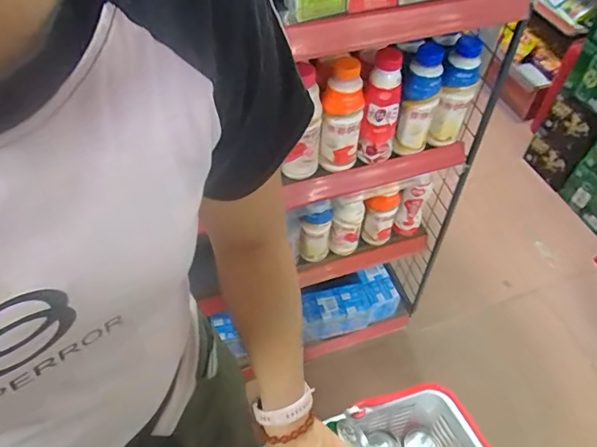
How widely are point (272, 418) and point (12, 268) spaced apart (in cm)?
34.5

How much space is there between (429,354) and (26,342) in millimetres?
1511

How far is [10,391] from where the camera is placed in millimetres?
235

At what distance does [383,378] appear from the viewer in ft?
5.09

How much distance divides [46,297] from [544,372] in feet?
5.15

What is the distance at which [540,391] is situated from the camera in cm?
144.0

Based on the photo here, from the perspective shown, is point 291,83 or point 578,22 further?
point 578,22

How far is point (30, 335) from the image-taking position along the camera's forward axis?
0.750ft

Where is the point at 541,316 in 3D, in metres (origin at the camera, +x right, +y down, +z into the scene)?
(0.783, 0.300, 1.547)

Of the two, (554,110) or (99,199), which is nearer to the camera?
(99,199)

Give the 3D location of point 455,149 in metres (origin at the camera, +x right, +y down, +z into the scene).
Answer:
(0.301, -0.141, 0.916)

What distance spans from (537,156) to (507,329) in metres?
0.76

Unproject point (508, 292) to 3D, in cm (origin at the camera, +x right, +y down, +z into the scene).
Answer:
(71.3, 23.3, 162.4)

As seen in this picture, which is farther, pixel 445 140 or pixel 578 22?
pixel 578 22

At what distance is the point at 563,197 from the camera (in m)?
1.81

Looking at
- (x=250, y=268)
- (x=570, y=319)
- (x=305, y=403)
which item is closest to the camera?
(x=250, y=268)

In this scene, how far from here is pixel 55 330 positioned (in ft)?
0.78

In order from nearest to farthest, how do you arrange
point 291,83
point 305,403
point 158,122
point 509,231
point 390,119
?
point 158,122 → point 291,83 → point 305,403 → point 390,119 → point 509,231

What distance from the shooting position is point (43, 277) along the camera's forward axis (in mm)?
222

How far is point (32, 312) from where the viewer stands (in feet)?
0.74

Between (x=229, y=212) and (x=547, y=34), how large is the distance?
215.7cm

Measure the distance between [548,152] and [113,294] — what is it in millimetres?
1967

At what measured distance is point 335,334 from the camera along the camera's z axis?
1.31 m
